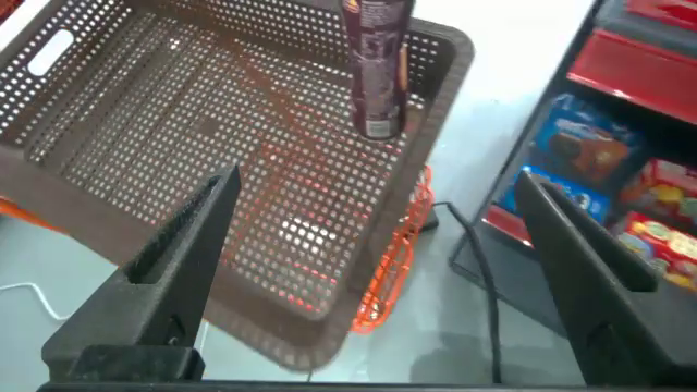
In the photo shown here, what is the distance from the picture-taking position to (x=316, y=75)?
0.456 metres

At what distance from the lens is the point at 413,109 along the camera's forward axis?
0.422 m

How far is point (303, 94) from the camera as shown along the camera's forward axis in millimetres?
449

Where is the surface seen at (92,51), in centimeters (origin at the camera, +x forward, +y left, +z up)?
(49.3, 35.8, 20.2)

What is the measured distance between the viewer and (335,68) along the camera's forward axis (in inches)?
17.82

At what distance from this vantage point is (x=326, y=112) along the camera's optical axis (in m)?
0.438

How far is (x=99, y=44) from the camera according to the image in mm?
497

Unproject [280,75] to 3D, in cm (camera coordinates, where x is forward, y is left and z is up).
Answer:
(46.3, 9.0, 15.8)

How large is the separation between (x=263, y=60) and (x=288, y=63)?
0.117ft

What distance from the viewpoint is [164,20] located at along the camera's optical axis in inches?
20.61

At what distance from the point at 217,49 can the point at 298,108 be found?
0.525 feet

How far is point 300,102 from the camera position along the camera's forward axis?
446mm

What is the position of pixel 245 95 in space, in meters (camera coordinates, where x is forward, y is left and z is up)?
(0.459, 0.134, 0.132)

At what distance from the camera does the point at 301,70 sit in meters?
0.462
